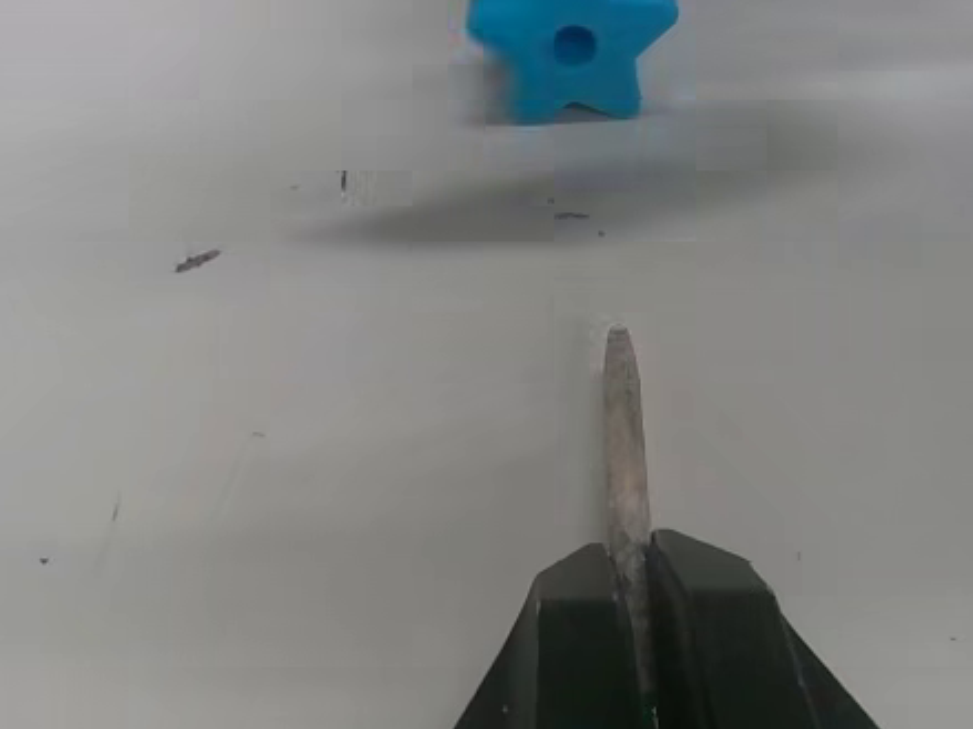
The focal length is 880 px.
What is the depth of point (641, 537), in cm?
10.6
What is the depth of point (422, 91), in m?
0.162
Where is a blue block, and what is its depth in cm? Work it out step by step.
Position in the image: (570, 23)
Edges: (477, 40), (654, 40)
Size in the image = 654 − 477 = 177 px
Physical size ≈ 2.9 cm
Distance from the camera = focal length × physical size / size in the image = 880 × 2.9 / 177 = 14.4 cm
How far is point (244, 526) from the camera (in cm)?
11.7
